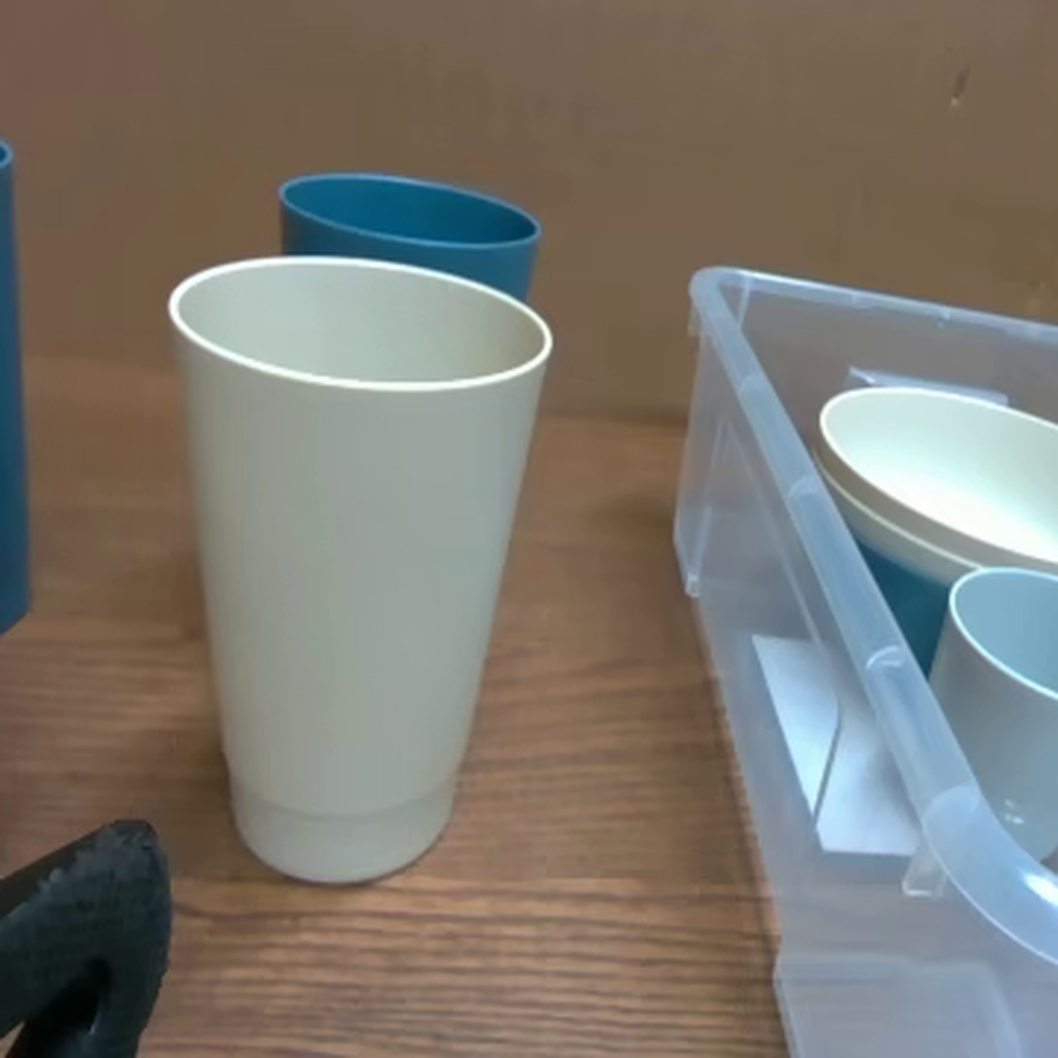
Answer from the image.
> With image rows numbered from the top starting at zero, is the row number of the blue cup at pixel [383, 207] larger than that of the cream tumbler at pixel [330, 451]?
No.
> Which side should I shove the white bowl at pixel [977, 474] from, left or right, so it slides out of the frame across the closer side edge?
Left.
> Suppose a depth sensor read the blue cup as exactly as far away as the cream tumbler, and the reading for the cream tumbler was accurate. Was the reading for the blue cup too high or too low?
Too low.
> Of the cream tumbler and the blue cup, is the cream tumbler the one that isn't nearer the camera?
No.
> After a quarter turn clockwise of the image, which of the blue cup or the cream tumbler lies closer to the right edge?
The blue cup.
